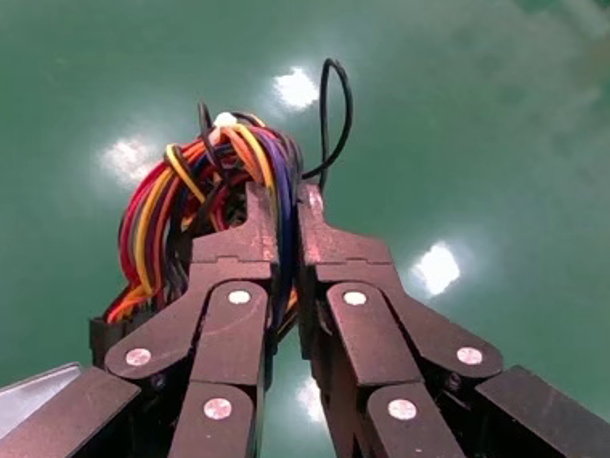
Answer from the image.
What depth does the camera see the spot at pixel x=34, y=203 at? Answer in meters. 1.53 meters.
which of the spot at pixel x=121, y=58 and the spot at pixel x=586, y=201 does the camera see from farther away The spot at pixel x=586, y=201.
If you measured straight from the spot at pixel x=565, y=45 to the spot at pixel x=121, y=58 with a ruler, what would you get? Answer in meters. 3.07 meters.
Find the depth of the spot at pixel x=553, y=238. Answer in meters. 2.91 meters.
Which is at a greater distance from the camera, the spot at pixel x=175, y=42 or the spot at pixel x=565, y=45? The spot at pixel x=565, y=45.
What's the straight distance from the spot at pixel x=175, y=42 over to the spot at pixel x=553, y=238? Answer in meters. 1.71 meters.
How far off is the spot at pixel x=533, y=76 from whoever took this picture? Answer in meters. 3.65 meters.
